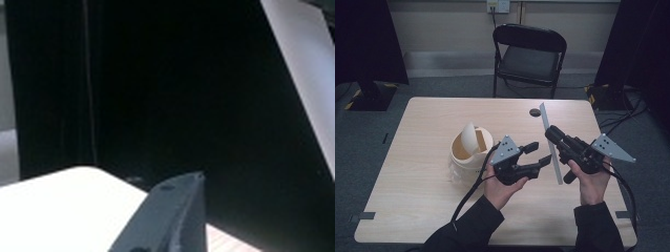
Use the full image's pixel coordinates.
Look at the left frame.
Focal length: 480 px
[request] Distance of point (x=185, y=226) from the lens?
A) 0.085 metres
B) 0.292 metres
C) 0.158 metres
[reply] A)
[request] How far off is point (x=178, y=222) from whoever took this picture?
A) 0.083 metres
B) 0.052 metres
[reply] A)
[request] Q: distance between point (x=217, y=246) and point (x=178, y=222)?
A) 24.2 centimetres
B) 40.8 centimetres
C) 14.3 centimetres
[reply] B)
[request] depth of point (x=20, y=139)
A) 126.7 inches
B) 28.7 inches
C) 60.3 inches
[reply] C)
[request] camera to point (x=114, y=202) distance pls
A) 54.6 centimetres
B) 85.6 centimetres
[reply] A)
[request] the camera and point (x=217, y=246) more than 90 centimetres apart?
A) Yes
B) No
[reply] B)
